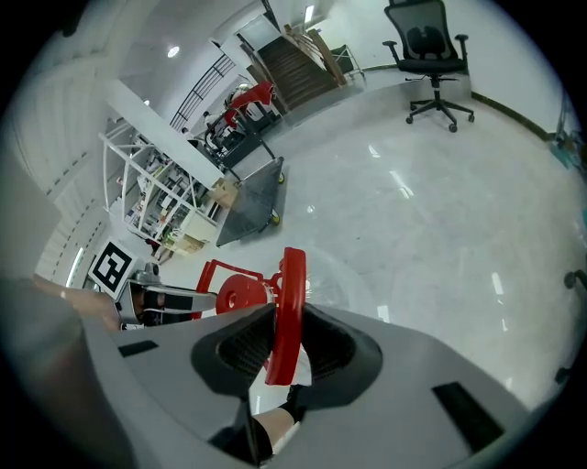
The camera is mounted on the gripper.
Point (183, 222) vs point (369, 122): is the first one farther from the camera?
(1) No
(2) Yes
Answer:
2
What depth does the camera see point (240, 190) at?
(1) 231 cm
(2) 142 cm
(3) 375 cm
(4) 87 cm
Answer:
2
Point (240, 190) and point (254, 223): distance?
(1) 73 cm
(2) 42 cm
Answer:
1
